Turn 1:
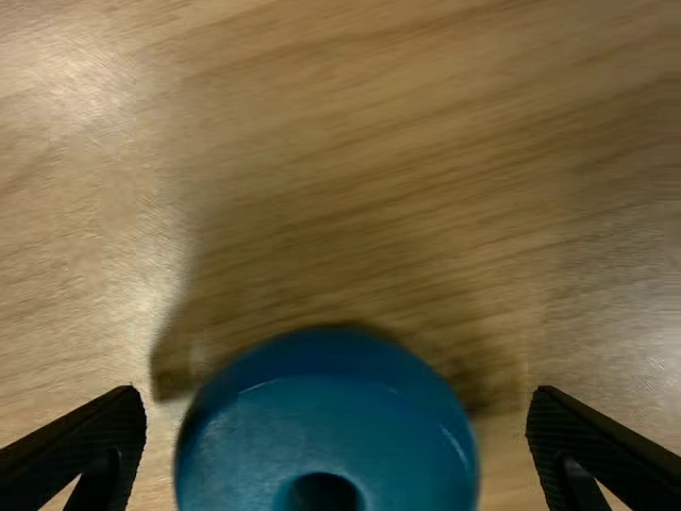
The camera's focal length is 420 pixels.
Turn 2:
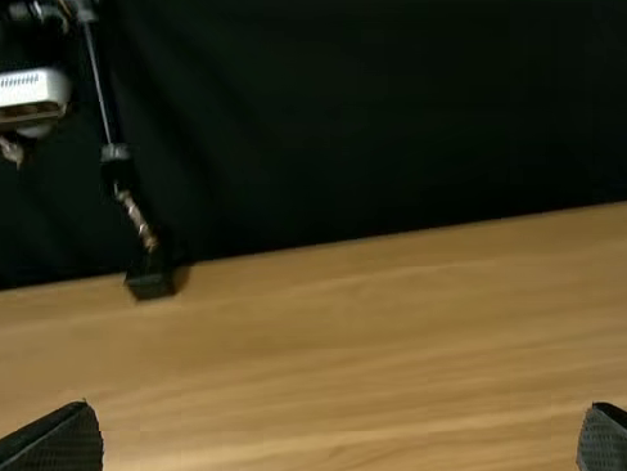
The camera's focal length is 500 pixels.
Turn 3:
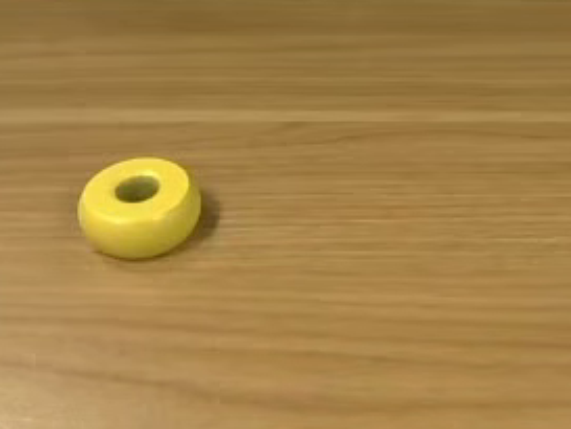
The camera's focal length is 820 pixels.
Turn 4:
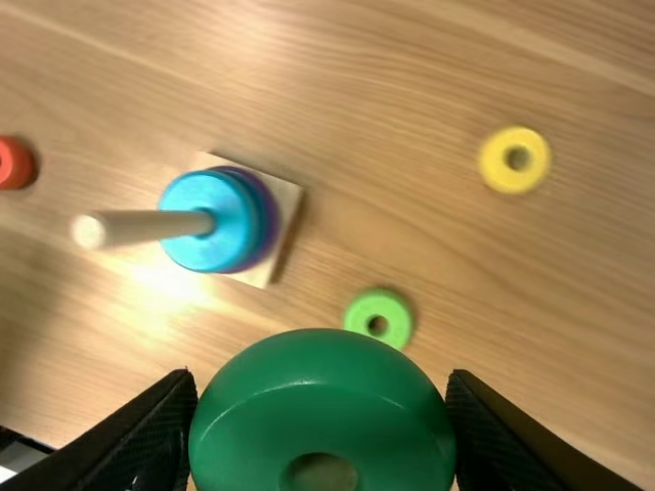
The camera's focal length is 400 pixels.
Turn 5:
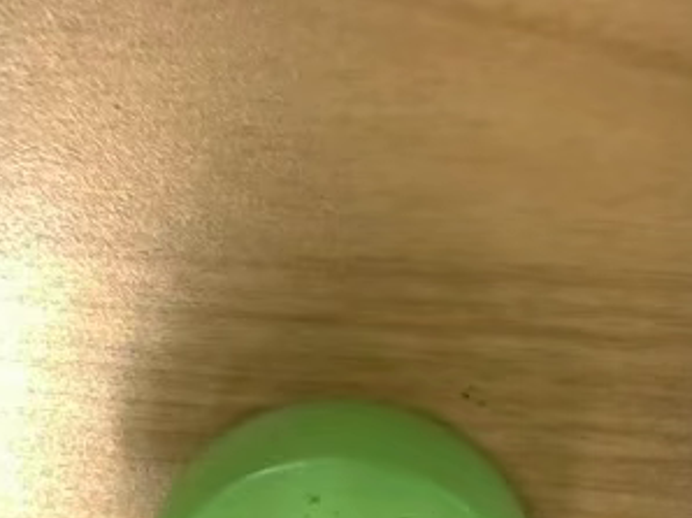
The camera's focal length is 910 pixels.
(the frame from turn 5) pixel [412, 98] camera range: 12 centimeters
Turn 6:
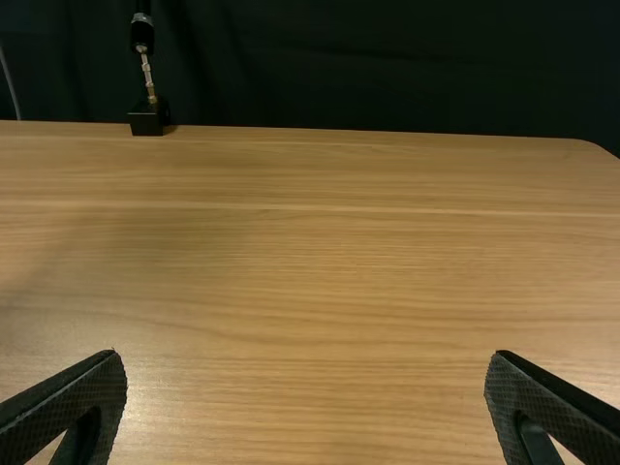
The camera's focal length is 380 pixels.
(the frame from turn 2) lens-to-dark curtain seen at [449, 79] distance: 55 centimeters
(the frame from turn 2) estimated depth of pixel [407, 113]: 58 centimeters
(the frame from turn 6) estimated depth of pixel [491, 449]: 22 centimeters
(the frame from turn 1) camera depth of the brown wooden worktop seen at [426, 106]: 8 centimeters
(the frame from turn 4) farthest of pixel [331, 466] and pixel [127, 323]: pixel [127, 323]
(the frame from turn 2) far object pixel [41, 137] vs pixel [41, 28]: pixel [41, 28]
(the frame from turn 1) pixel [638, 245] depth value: 9 centimeters
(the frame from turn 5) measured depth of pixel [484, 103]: 12 centimeters
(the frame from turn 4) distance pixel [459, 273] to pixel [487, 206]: 6 centimeters
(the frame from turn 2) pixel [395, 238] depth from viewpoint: 57 centimeters
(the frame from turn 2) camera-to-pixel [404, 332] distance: 48 centimeters
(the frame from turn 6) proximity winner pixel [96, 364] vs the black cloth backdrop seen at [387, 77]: pixel [96, 364]
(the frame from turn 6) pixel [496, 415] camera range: 9 centimeters
